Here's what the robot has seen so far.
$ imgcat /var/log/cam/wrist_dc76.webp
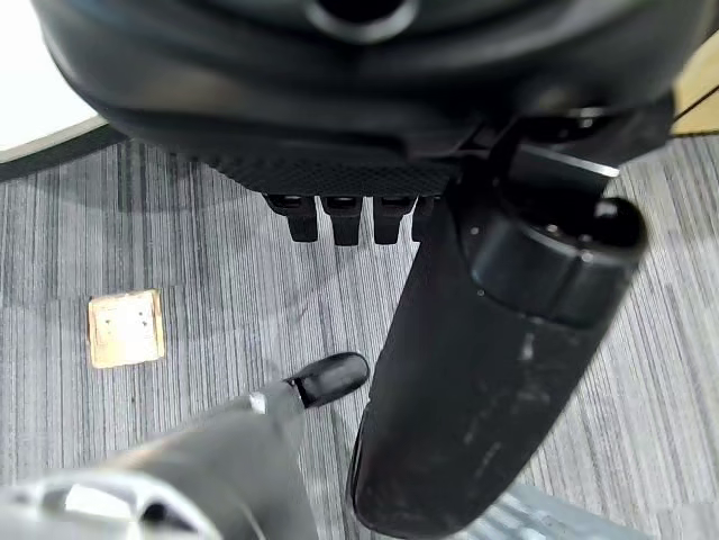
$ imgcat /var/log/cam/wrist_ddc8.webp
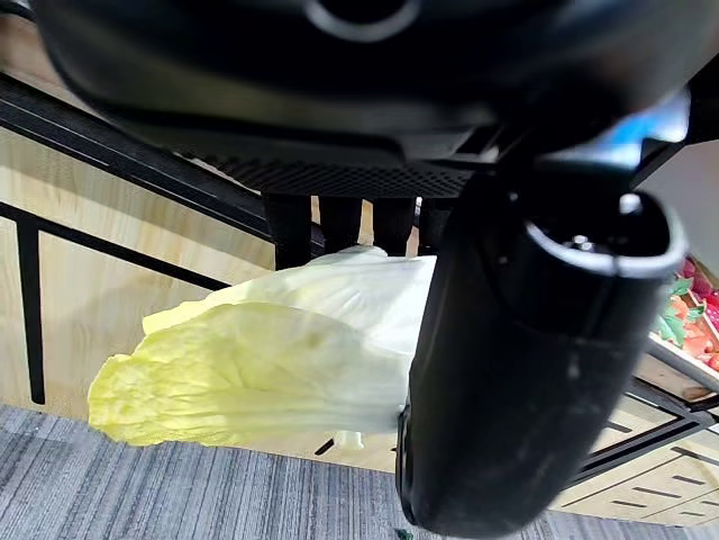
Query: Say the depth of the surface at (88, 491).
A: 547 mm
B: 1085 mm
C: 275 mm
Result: A
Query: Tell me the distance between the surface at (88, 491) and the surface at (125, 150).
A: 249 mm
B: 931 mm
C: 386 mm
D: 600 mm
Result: D
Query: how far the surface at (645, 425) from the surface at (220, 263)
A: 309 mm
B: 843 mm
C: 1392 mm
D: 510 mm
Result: B
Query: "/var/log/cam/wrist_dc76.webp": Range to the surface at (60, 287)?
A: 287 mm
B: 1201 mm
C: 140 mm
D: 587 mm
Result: D
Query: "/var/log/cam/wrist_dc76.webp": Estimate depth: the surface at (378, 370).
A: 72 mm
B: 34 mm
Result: A
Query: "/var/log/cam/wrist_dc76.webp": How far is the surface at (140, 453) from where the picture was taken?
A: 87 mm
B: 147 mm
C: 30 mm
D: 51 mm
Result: B
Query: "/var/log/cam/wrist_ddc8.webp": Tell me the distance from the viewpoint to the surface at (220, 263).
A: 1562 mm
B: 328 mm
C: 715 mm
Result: B
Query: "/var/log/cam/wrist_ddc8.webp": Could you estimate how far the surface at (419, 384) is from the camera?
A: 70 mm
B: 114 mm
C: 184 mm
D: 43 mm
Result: A
